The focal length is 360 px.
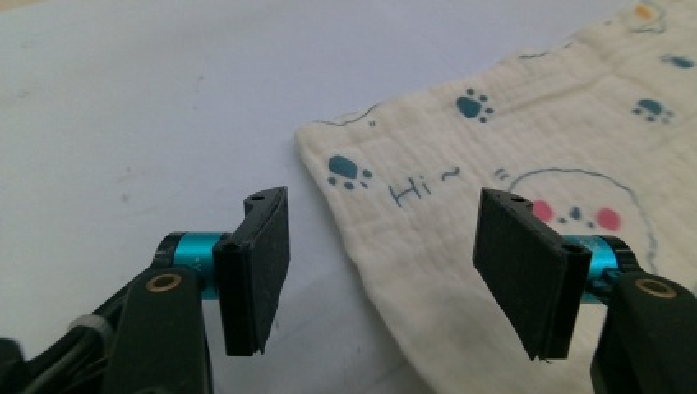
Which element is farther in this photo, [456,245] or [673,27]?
[673,27]

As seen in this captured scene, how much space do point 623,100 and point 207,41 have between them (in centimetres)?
19.5

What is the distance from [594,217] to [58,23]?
0.252m

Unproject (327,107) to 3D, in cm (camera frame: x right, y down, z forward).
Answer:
(-0.9, -3.8, 15.2)

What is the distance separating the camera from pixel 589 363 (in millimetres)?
90

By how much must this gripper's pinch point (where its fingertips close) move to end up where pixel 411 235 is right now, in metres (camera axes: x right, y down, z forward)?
(0.012, 0.006, 0.011)

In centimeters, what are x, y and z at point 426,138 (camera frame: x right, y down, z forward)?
(3.2, -2.4, 14.5)

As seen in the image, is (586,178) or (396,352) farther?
(586,178)

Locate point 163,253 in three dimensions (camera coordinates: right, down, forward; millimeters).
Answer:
(-39, 12, 74)

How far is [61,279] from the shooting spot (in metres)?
0.112

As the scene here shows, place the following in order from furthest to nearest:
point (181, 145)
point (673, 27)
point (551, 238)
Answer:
point (673, 27)
point (181, 145)
point (551, 238)

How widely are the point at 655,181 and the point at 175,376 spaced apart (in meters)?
0.174

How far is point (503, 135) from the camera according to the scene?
0.148 m

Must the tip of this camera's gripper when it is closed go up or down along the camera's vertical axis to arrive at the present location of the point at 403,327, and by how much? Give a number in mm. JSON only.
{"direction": "down", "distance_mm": 32}

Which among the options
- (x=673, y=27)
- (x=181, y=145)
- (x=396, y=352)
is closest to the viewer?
(x=396, y=352)

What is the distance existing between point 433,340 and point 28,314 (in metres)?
0.121

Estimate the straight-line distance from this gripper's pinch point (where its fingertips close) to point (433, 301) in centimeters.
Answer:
3.1

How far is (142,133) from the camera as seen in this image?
141mm

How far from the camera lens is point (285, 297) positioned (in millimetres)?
112

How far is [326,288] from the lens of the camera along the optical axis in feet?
0.374

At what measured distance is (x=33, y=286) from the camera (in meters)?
0.110

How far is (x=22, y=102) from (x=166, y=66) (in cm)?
5.8

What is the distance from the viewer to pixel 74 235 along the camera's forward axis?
0.390ft

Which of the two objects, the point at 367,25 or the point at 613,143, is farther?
the point at 367,25

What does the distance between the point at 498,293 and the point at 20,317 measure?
136 mm

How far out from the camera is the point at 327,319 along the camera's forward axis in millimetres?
109

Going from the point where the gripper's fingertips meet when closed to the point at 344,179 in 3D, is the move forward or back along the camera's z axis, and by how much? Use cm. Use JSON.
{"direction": "forward", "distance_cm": 2.0}
